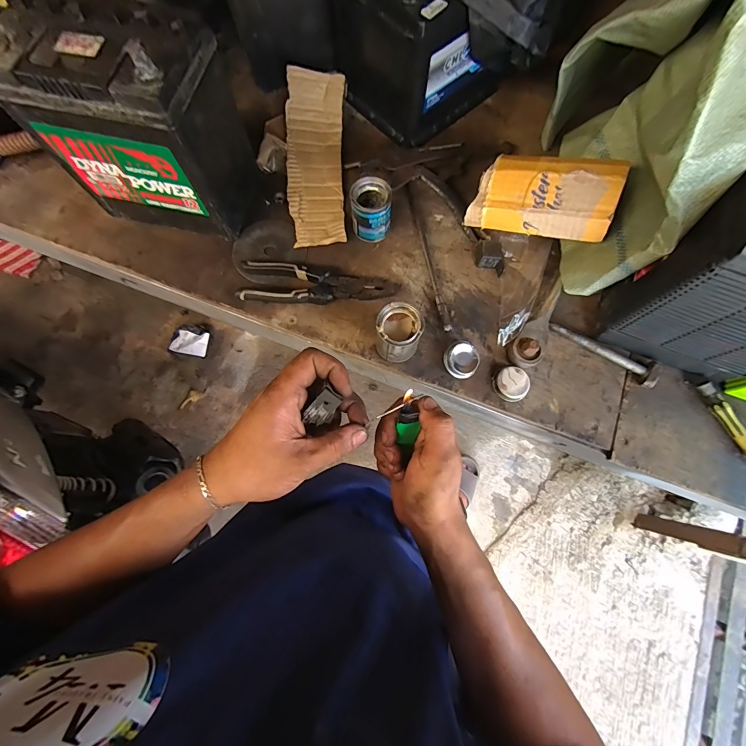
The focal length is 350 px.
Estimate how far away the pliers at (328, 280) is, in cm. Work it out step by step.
Edges: (250, 272), (395, 282)
Real size parallel to the image plane: about 19.4 cm
Size in pixels = sqrt((395 - 250)^2 + (282 - 272)^2) = 145 px
Distance from the camera = focal length * real size / size in pixels = 350 * 19.4 / 145 = 46.8 cm
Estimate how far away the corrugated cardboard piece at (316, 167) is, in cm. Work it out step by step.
Edges: (315, 71), (316, 246)
Real size parallel to the image plane: about 25.6 cm
Size in pixels = sqrt((316 - 315)^2 + (246 - 71)^2) = 175 px
Distance from the camera = focal length * real size / size in pixels = 350 * 25.6 / 175 = 51.2 cm
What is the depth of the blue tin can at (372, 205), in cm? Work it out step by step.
Edges: (371, 175), (369, 242)
Real size parallel to the image plane: about 9.2 cm
Size in pixels = sqrt((371 - 369)^2 + (242 - 175)^2) = 67 px
Distance from the camera = focal length * real size / size in pixels = 350 * 9.2 / 67 = 48.1 cm
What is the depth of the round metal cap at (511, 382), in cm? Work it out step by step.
Edges: (493, 384), (530, 384)
Real size parallel to the image plane: about 4.7 cm
Size in pixels = 530 - 493 = 37 px
Distance from the camera = focal length * real size / size in pixels = 350 * 4.7 / 37 = 44.5 cm
